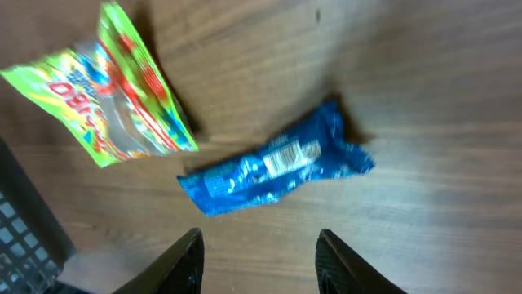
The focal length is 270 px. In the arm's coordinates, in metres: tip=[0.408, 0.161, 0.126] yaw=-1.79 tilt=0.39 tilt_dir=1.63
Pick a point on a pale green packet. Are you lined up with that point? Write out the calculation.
Pale green packet: pixel (96, 84)
Where the gripper would land: (322, 111)
Error right in the image ~ -0.180 m
Error up in the image ~ 0.010 m
Image right, in the arm's axes = (cos(yaw), sin(yaw)) = (cos(-1.79), sin(-1.79)) = (-0.217, -0.976)
Image up, in the arm's axes = (-sin(yaw), cos(yaw)) = (0.976, -0.217)
Move = error right * image right + error up * image up = -0.180 * (-0.217, -0.976) + 0.010 * (0.976, -0.217) = (0.049, 0.174) m
Goal = tip + move = (0.408, 0.161) + (0.049, 0.174) = (0.457, 0.335) m
Distance to move = sqrt(0.049**2 + 0.174**2) = 0.181 m
Lined up (within 0.02 m)? 0.181 >= 0.02, so no
